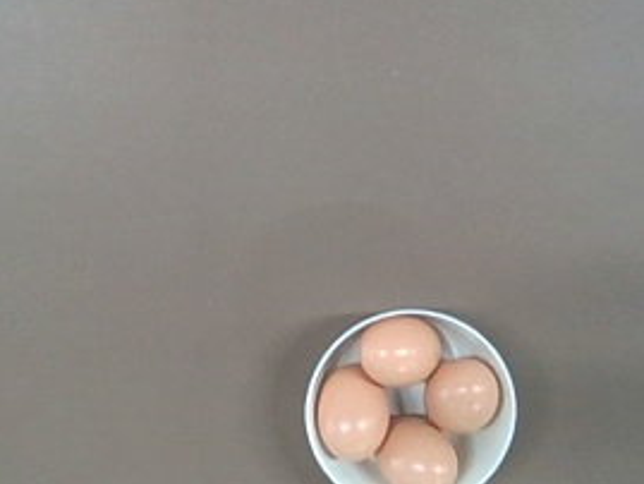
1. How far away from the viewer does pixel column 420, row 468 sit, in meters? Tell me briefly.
Seen from the camera, pixel column 420, row 468 lies at a depth of 0.530 m.
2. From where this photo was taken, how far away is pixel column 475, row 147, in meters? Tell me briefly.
The z-distance from the camera to pixel column 475, row 147 is 0.560 m.
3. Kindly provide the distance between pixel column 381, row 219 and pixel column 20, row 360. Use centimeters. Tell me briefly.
Measured point to point, pixel column 381, row 219 and pixel column 20, row 360 are 23.8 cm apart.
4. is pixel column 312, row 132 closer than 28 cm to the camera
No
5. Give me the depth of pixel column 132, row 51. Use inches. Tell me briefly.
The estimated depth of pixel column 132, row 51 from the camera is 21.3 in.
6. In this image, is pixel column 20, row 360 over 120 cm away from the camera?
No
